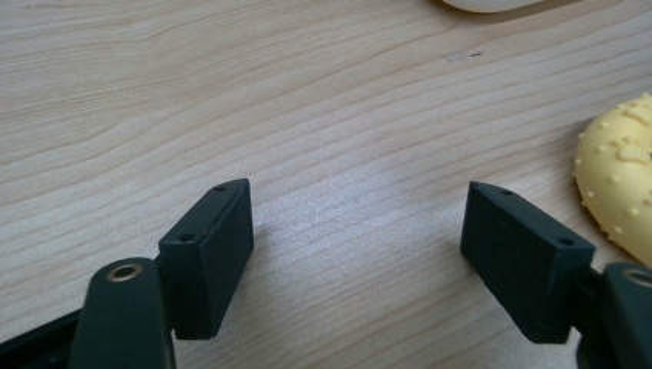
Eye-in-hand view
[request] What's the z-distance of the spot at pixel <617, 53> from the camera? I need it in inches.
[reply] Estimated at 6.0 inches.
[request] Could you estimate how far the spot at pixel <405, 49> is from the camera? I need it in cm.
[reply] 15.2 centimeters from the camera.
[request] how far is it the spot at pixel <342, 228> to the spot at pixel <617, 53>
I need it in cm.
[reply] roughly 15.4 centimeters
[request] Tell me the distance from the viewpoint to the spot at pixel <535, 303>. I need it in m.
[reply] Approximately 0.068 meters.
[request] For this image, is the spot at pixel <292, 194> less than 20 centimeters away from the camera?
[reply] yes
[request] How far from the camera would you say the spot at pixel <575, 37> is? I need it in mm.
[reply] Somewhere near 157 millimeters.
